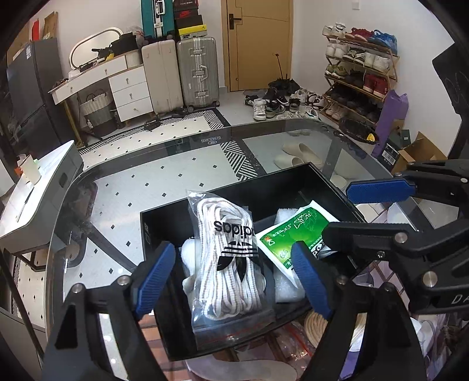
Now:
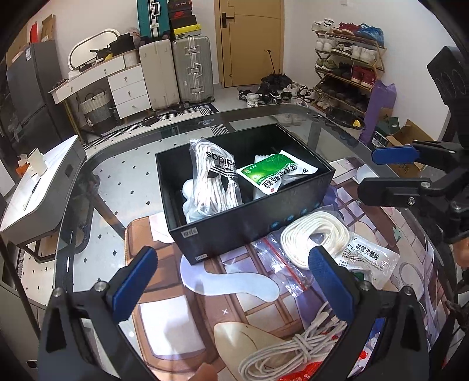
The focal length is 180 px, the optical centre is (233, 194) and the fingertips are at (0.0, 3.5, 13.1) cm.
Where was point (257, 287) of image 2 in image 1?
[274, 375]
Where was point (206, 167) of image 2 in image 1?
[215, 248]
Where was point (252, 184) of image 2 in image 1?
[279, 269]
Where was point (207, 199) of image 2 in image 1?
[217, 299]
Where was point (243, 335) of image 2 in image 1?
out of view
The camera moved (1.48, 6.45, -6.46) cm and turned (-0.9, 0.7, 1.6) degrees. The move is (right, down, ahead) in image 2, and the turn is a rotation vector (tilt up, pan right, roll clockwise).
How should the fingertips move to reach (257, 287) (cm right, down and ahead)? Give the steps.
In image 1: (274, 375)
Lens distortion: too large to triangulate
Estimated depth ~ 16.6 cm
Right of the camera ~ 2.5 cm
Down from the camera ~ 9.5 cm
From the fingertips = (right, down, depth) - fingertips = (2.5, 9.5, 16.6) - (0.0, 3.5, 13.1) = (2.5, 6.0, 3.5) cm
If I closed now, would that point be between the fingertips? no
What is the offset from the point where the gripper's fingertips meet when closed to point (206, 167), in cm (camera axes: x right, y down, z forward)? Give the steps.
In image 1: (215, 248)
Lens distortion: small
Without the rotation = (215, 248) rotated by (0.9, -0.7, -1.6) degrees = (214, 246)
Disparity in y = 246 - 167 = 79 px
Pixels from centre = 246 - 194 = 52 px
Depth = (focal length * move down - pixels from centre * move ahead) / disparity = (180 * 6.45 - 52 * (-6.46)) / 79 = (1161 - (-335.92)) / 79 = 1496.92 / 79 = 18.9 cm
Right of the camera ~ -2.9 cm
Down from the camera ~ -3.0 cm
From the fingertips = (right, down, depth) - fingertips = (-2.9, -3.0, 18.9) - (0.0, 3.5, 13.1) = (-2.9, -6.5, 5.8) cm
If I closed now, would that point be between the fingertips? no
